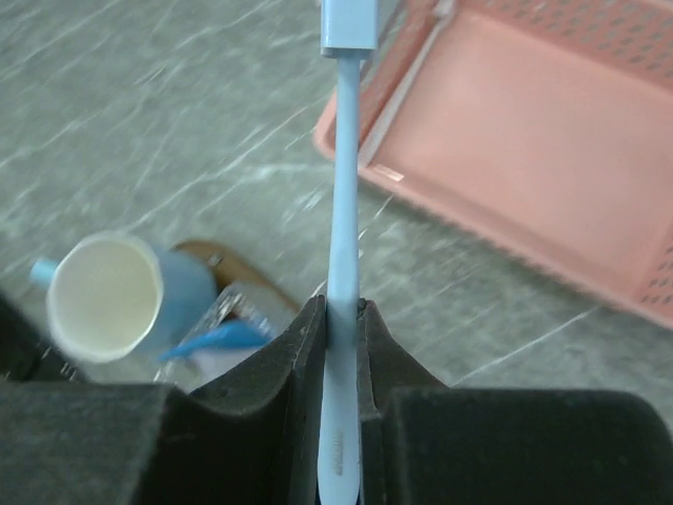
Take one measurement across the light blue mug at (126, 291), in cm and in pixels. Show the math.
Actual span ~ 8.3 cm
Opposite edges: (106, 232), (147, 350)
Apparent span = sqrt((147 - 106)**2 + (350 - 232)**2) = 125 px
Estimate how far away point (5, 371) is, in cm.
44.3
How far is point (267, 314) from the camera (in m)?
0.32
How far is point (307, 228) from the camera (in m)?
0.43
